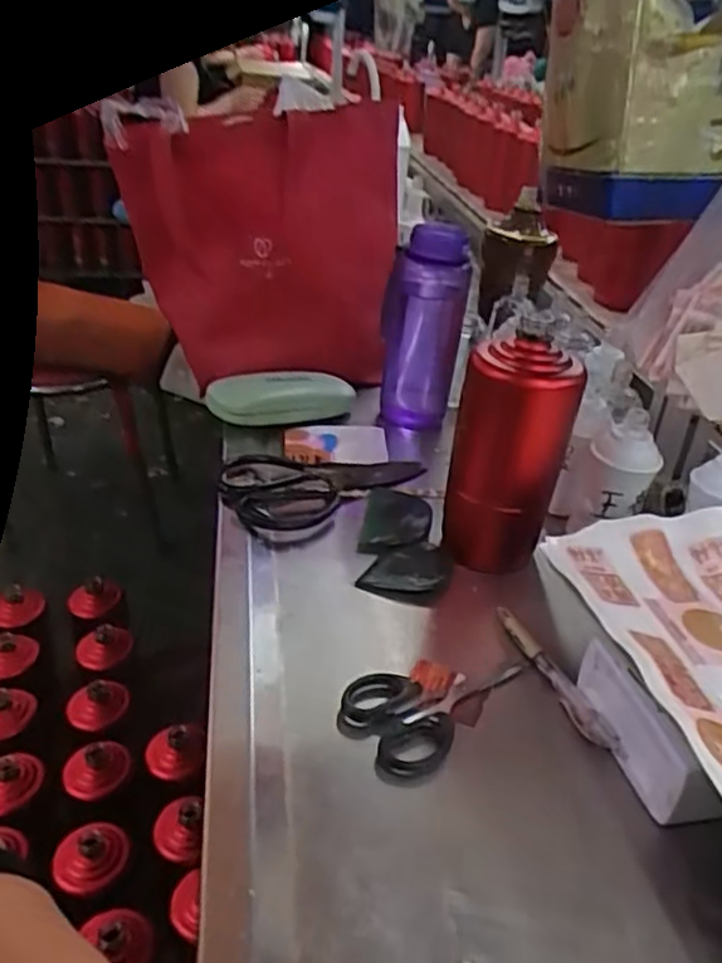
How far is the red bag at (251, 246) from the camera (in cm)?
80.4
